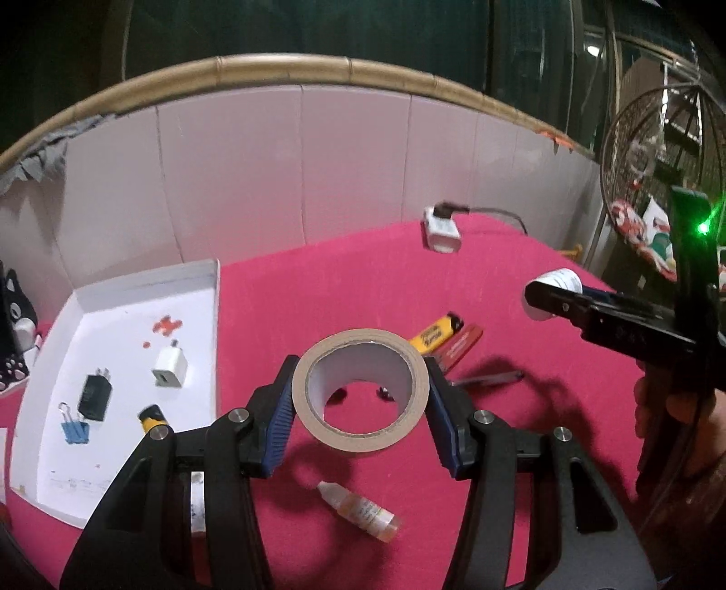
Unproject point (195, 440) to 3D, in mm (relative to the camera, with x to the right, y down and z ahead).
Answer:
(-51, 44, 68)

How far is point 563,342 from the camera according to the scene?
0.924ft

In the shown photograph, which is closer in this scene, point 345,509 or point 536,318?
point 345,509

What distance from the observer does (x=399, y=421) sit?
8.8 centimetres

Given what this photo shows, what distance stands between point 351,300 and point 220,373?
171mm

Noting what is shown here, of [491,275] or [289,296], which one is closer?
[289,296]

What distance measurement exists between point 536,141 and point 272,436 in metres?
0.951

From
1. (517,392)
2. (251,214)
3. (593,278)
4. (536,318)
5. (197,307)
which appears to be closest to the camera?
(536,318)

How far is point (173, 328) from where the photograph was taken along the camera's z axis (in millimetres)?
273

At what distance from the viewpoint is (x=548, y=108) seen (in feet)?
2.420

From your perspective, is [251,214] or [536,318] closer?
[536,318]

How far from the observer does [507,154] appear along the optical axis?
0.590 m

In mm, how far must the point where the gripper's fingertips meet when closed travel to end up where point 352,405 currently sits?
109

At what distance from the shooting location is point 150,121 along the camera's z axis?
219 mm

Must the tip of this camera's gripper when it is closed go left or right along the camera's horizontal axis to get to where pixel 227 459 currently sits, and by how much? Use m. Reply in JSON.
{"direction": "left", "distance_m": 0.034}

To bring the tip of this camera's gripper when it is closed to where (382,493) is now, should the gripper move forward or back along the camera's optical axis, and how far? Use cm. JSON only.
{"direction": "forward", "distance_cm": 3.3}

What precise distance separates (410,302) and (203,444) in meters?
0.294

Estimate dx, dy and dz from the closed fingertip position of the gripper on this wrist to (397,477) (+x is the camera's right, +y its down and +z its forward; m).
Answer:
(0.028, 0.097, 0.043)

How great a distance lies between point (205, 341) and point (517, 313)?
1.236 feet

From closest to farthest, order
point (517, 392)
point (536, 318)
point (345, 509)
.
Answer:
1. point (345, 509)
2. point (536, 318)
3. point (517, 392)

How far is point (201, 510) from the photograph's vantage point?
0.133 m

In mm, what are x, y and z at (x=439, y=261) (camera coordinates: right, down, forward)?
(123, -56, 417)

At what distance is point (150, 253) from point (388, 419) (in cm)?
36.7

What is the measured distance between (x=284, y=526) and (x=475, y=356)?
0.236 metres

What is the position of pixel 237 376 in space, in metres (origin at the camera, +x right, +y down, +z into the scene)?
(-0.114, 0.073, 0.237)

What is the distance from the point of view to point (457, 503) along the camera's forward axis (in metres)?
0.154

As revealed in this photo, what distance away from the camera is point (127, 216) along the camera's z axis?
0.264 metres
